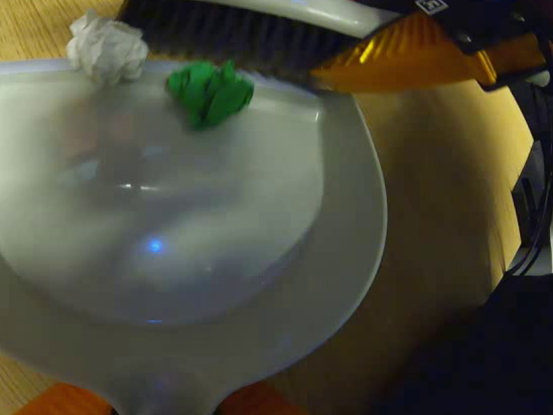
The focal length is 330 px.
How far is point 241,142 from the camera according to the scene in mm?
144

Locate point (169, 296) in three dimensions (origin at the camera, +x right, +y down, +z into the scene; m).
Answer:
(-0.044, 0.043, 0.126)

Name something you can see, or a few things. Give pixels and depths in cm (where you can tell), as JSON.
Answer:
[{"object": "green crumpled ball", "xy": [211, 93]}, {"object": "dustpan", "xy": [147, 240], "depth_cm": 12.5}, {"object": "white crumpled ball", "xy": [107, 48]}]

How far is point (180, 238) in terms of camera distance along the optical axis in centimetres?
13.1

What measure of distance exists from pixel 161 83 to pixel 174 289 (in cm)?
10.3

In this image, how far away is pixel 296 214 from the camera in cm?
15.4

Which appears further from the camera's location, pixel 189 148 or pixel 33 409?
pixel 189 148

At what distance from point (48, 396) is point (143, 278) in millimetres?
68

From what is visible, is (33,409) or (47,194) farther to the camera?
(47,194)

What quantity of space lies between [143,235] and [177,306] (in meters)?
0.04

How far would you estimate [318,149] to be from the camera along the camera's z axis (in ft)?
0.53

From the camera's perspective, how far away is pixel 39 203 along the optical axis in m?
0.11

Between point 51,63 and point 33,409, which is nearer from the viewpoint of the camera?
point 33,409

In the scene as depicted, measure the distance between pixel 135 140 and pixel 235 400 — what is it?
4.80 inches

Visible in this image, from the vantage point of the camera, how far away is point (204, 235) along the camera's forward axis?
0.14 metres

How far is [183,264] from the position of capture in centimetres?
13.1

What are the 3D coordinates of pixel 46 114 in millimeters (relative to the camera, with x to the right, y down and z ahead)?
(-94, -49, 107)

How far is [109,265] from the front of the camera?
4.61 inches
